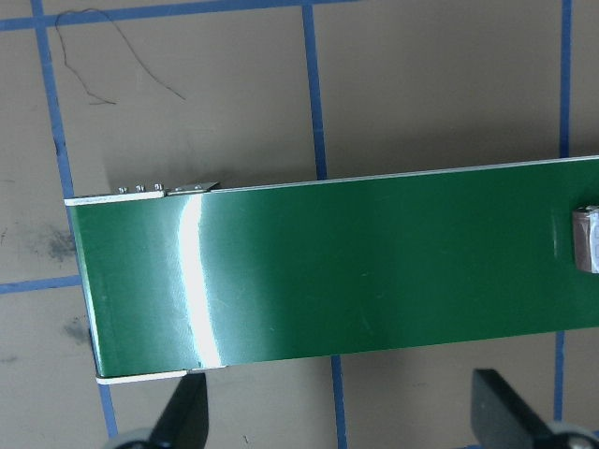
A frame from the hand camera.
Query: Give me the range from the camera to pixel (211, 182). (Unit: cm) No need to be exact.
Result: 41 cm or so.
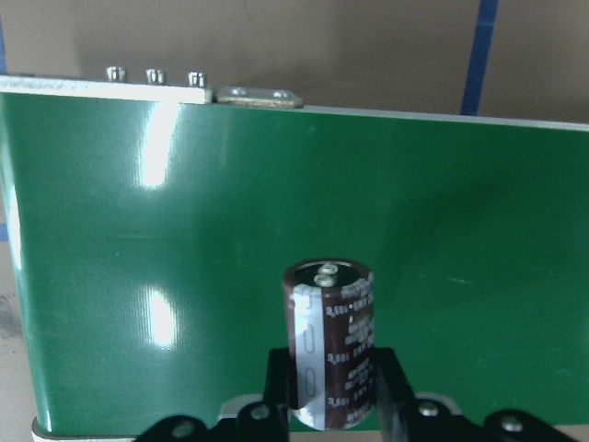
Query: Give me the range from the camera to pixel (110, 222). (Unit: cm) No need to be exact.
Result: 17 cm or so.
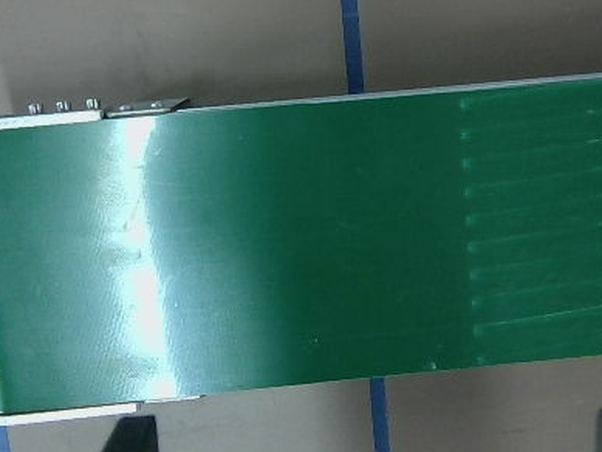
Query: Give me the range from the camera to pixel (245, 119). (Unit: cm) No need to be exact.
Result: 36 cm or so.
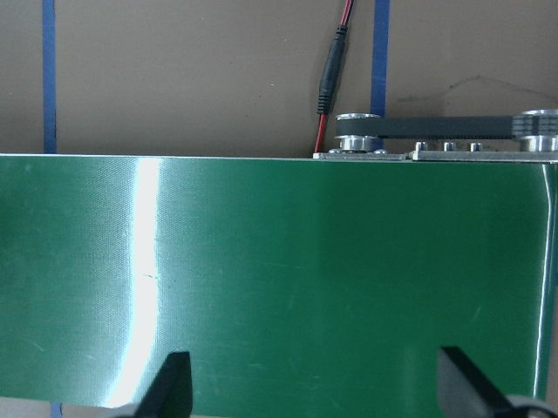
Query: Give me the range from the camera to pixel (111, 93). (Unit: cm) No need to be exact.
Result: 30 cm or so.
